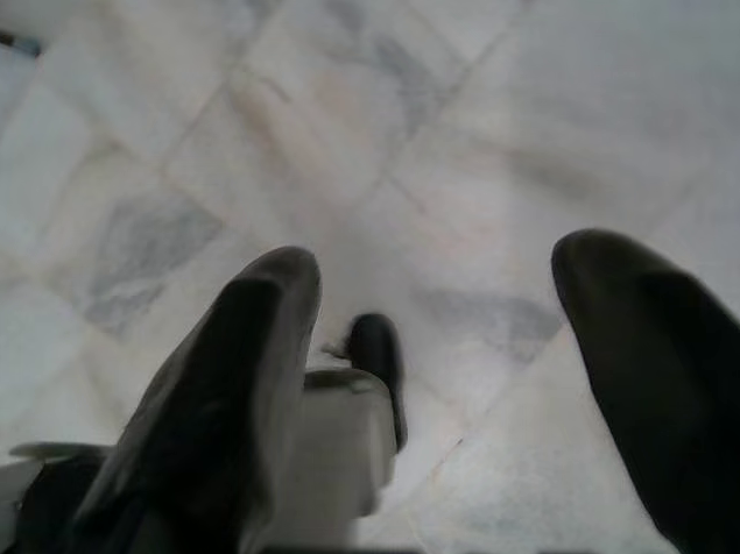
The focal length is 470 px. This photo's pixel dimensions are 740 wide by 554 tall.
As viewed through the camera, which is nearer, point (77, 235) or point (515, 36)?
point (515, 36)

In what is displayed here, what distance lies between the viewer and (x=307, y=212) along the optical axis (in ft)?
2.201

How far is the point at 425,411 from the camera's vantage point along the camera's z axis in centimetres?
64.6

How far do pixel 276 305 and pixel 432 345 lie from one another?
584 mm

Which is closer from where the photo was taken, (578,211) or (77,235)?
(578,211)

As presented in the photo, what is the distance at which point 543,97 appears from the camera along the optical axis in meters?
0.627

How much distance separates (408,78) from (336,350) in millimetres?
393

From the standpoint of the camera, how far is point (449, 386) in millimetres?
642

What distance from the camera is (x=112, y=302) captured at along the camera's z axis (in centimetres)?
71.6

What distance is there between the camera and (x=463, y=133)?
641mm

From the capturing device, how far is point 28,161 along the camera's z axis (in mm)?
747

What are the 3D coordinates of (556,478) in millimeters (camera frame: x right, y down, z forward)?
(248, 269, 629)

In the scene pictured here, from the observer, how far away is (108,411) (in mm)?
722

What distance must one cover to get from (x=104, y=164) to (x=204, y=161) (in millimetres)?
166

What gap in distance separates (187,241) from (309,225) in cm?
18.6

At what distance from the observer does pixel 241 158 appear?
68.3cm

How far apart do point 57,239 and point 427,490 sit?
67.1 cm

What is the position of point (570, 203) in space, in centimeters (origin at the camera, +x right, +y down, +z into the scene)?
(26.6, -9.8, 62.4)

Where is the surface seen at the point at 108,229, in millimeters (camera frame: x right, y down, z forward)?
(-396, -72, 716)

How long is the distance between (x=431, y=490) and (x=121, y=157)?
26.21 inches
